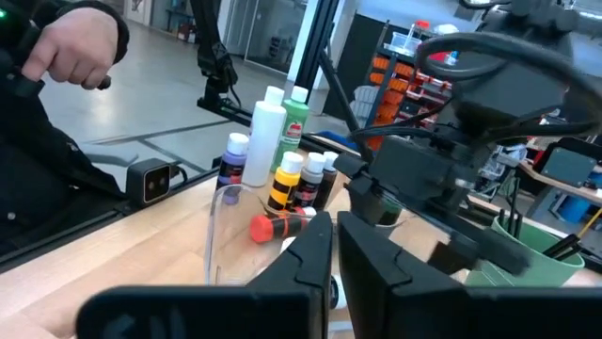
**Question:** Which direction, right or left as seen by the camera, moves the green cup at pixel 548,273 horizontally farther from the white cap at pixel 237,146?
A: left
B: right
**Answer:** B: right

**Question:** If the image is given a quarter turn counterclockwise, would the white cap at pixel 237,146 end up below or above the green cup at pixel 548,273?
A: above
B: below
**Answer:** B: below

